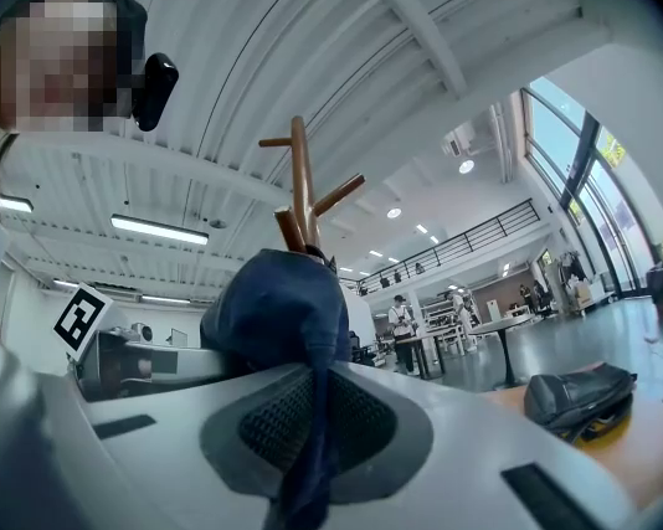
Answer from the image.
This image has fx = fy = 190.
Looking at the spot at pixel (460, 153) and the spot at pixel (443, 169), what sits nearer the lens is the spot at pixel (460, 153).
The camera is separated from the spot at pixel (456, 233) by 19.1 ft.
Of the spot at pixel (461, 323) and the spot at pixel (483, 319), the one in front from the camera's view is the spot at pixel (461, 323).
Between the spot at pixel (457, 231) and the spot at pixel (193, 217), the one that comes first in depth is the spot at pixel (193, 217).
